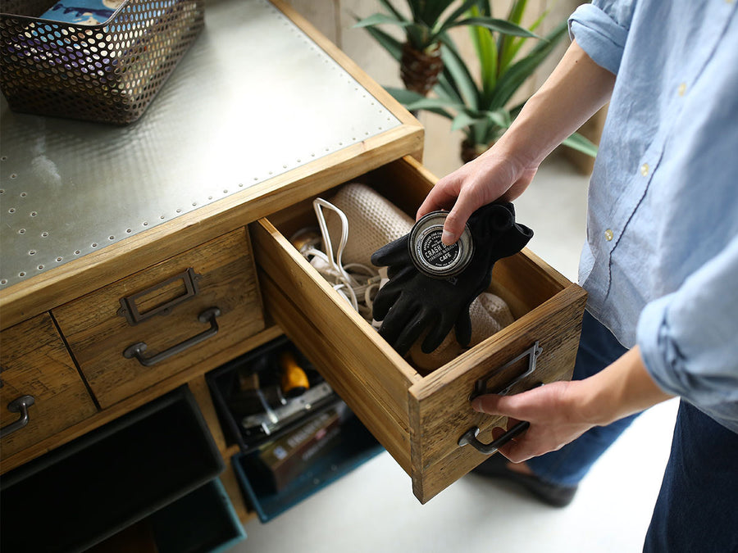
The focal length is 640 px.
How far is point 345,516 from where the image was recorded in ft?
4.57

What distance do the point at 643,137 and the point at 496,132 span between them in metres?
0.77

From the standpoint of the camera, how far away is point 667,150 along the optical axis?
2.03 ft

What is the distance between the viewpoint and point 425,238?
776mm

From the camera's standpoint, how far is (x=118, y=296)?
2.72ft

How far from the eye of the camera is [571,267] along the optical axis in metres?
1.83

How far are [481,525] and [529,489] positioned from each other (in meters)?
0.14

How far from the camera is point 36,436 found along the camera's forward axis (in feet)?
2.91

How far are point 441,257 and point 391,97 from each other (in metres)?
0.36

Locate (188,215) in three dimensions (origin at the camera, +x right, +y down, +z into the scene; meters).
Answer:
(-0.24, -0.08, 0.84)

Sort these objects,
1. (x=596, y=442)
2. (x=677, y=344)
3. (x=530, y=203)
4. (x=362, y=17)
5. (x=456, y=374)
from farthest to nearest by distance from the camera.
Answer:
(x=530, y=203), (x=362, y=17), (x=596, y=442), (x=456, y=374), (x=677, y=344)

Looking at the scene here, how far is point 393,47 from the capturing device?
53.4 inches

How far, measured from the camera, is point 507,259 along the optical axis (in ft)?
2.76

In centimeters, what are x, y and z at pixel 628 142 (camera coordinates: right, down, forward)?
(28, -14, 69)

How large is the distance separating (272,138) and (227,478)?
72 cm

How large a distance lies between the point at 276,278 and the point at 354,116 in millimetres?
280

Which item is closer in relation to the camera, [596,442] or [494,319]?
[494,319]

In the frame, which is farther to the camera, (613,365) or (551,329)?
(551,329)

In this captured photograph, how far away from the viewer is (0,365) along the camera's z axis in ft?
2.56

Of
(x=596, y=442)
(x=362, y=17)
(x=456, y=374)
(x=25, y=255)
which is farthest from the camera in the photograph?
(x=362, y=17)

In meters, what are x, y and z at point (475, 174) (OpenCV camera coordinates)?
(0.13, -0.12, 0.78)

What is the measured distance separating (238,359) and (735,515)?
781 millimetres

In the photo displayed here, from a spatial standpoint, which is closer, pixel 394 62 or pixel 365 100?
pixel 365 100
